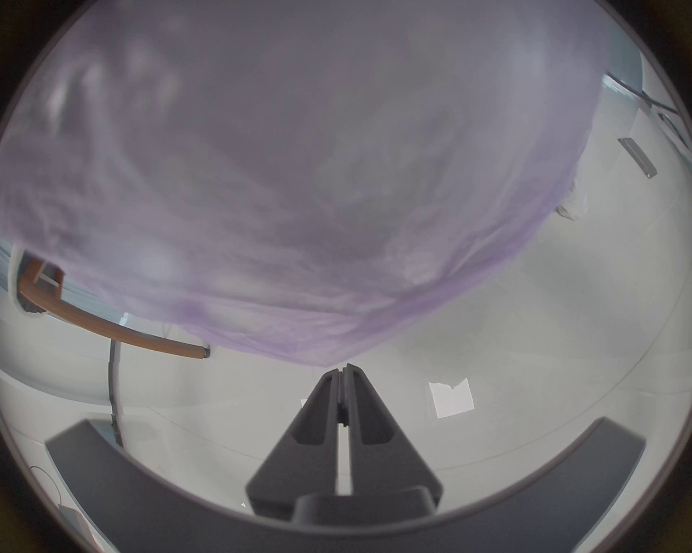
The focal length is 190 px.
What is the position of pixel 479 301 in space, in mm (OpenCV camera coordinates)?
(145, 27, 174)

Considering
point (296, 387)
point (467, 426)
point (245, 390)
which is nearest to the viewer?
point (467, 426)

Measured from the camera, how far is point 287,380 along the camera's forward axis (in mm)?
244

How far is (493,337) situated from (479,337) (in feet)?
0.051

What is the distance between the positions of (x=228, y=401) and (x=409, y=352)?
347mm

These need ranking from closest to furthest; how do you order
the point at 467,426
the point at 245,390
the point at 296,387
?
the point at 467,426
the point at 296,387
the point at 245,390

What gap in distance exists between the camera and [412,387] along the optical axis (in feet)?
0.579

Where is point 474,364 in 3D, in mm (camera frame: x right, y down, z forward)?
(133, 91, 158)

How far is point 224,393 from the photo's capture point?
28.9 cm

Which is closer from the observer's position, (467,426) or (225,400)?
(467,426)

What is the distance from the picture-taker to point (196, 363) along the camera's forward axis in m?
0.356

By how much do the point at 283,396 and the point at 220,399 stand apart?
18.8 cm

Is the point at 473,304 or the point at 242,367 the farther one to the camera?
the point at 242,367

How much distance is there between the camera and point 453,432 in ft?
0.466

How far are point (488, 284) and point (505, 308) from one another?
0.103ft

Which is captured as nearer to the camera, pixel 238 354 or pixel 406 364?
pixel 406 364

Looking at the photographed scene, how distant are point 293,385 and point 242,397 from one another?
129mm

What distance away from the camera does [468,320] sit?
6.83 inches

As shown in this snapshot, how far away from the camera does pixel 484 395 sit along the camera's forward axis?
0.142 metres

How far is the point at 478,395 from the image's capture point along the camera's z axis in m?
0.145

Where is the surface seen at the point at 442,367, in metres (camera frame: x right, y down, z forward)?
(0.102, 0.096, 0.171)

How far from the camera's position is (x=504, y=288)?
0.542ft

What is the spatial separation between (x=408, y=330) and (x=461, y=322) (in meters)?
0.058
